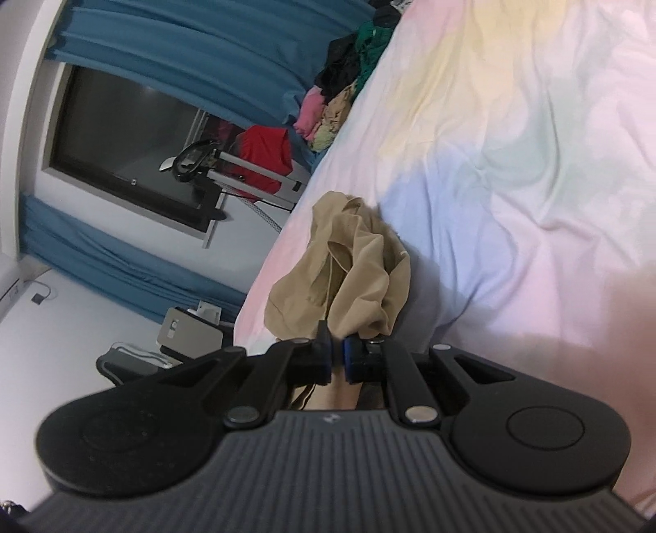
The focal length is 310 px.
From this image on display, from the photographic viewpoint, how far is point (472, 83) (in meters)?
0.26

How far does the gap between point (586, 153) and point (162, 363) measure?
208.8 cm

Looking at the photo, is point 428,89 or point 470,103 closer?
point 470,103

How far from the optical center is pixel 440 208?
259 millimetres

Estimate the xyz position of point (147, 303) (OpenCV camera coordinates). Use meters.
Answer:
(-1.293, 0.335, 1.826)

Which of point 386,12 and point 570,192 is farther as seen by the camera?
point 386,12

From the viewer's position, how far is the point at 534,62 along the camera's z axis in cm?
18.7

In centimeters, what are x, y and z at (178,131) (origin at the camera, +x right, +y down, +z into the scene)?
(-94.5, -75.7, 158.0)

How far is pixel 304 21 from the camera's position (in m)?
1.22

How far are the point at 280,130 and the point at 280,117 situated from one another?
0.24 m

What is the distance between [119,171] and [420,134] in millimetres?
2026

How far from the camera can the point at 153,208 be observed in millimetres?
1733

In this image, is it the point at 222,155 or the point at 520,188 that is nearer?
the point at 520,188

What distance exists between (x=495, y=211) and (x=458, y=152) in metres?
0.09

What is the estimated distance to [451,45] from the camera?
0.32 metres

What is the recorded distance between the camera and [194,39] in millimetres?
1139

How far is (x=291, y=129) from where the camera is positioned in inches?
56.26
